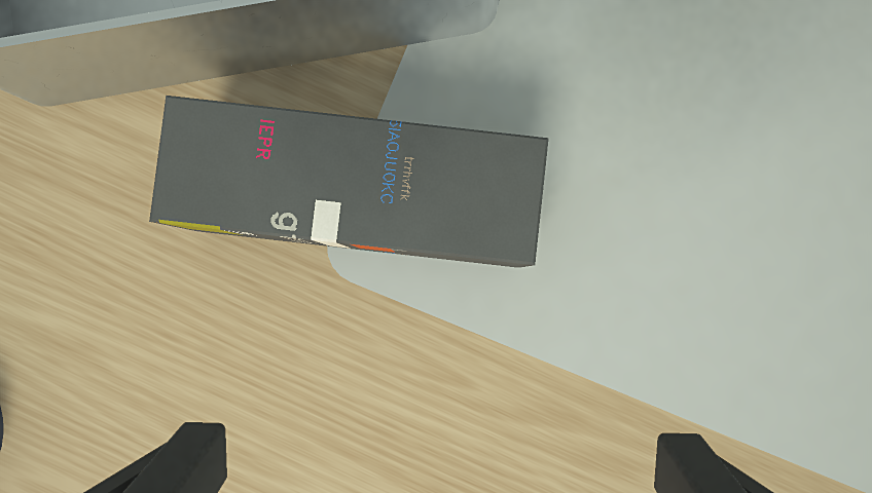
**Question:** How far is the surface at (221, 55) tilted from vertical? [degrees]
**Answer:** 0

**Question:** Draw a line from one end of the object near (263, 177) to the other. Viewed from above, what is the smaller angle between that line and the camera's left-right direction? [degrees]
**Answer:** 6

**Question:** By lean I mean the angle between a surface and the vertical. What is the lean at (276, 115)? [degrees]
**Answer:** 89

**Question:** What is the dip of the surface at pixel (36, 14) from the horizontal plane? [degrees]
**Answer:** 0

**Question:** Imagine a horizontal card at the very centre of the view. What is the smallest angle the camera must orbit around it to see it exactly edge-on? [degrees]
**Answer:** 87

